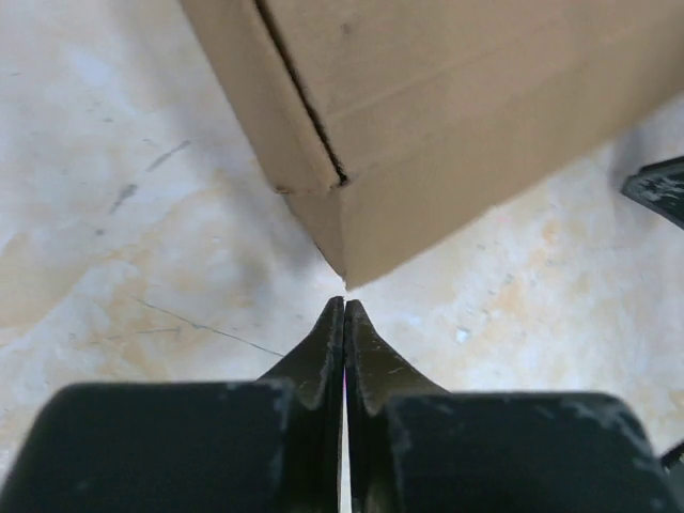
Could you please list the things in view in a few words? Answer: Cardboard box, black gripper fingers, marbled surface, dark objects at right edge
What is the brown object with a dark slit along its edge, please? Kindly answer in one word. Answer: Box
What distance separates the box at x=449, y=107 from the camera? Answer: about 12.2 centimetres
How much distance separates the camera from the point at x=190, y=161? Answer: about 16.0 centimetres
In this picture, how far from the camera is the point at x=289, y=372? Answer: about 8.5 centimetres
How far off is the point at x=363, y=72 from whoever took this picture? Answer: about 10.9 centimetres
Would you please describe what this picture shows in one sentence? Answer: A gripper's two black fingers point toward the corner of a brown cardboard box above a pale, marbled surface, with parts of dark objects visible at the right edge.
